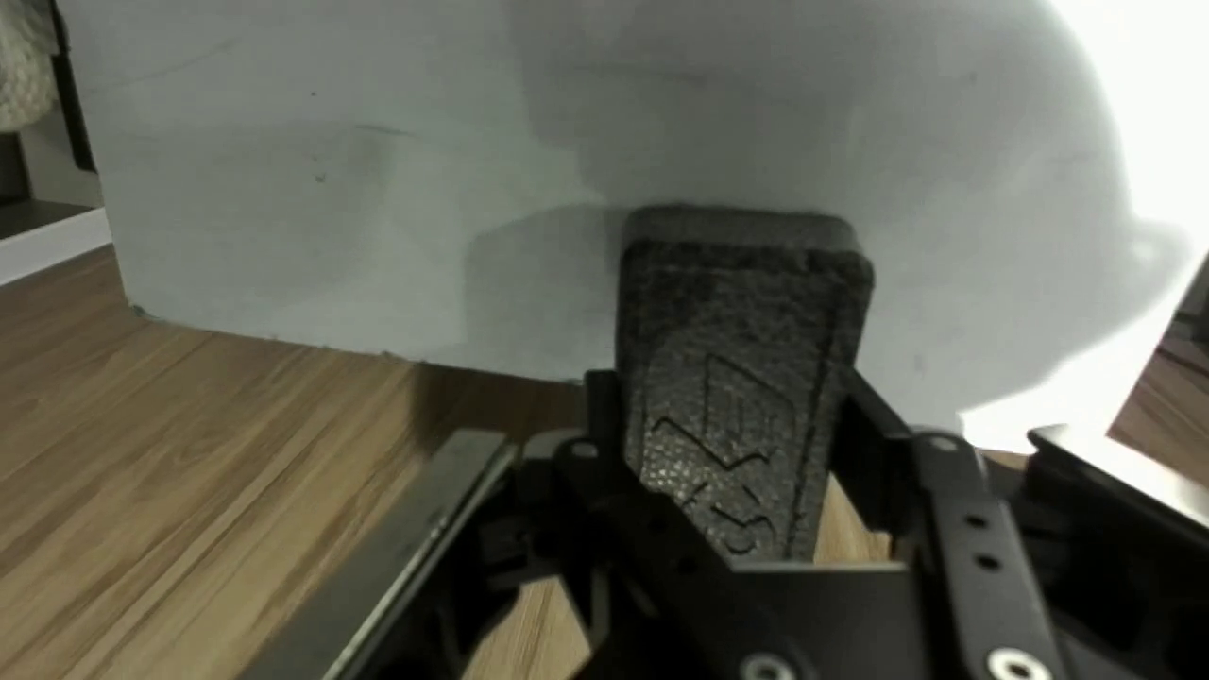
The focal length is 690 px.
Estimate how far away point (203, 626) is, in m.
0.45
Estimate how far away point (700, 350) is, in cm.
13.0
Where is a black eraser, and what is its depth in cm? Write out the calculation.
Position in the image: (747, 303)
Endpoints: (617, 376), (843, 391)
Span in pixels = √((843 − 617)² + (391 − 376)²) = 226 px
True span ≈ 4.3 cm
Depth = focal length × true span ÷ span in pixels = 690 × 4.3 ÷ 226 = 13.1 cm
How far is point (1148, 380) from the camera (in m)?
0.85
